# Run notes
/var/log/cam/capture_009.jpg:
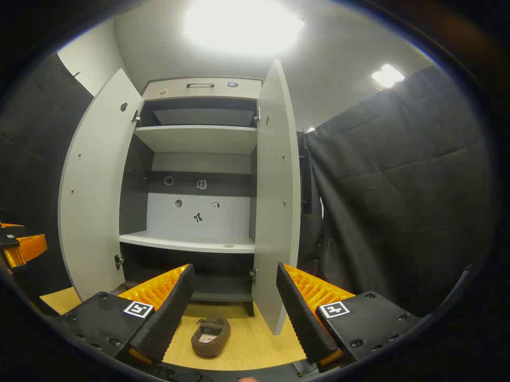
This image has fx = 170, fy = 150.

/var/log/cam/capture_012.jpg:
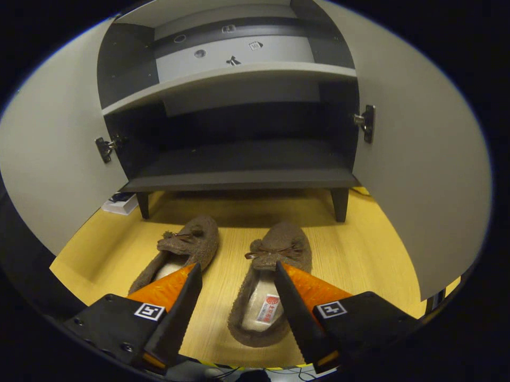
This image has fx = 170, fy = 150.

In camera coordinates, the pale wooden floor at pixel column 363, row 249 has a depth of 254 millimetres.
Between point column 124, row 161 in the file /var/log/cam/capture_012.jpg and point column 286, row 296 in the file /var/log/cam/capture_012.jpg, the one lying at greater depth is point column 124, row 161 in the file /var/log/cam/capture_012.jpg.
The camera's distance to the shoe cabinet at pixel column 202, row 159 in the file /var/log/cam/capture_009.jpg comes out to 810 millimetres.
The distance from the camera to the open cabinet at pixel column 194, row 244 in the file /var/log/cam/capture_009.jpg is 519 millimetres.
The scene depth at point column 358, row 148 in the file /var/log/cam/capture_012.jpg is 225 millimetres.
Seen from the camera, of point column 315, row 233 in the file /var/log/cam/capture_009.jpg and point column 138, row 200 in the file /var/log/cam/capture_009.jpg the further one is point column 315, row 233 in the file /var/log/cam/capture_009.jpg.
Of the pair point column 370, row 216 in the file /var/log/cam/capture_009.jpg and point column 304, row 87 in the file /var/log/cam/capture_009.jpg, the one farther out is point column 304, row 87 in the file /var/log/cam/capture_009.jpg.
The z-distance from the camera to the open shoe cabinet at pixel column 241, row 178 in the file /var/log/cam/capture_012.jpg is 277 millimetres.
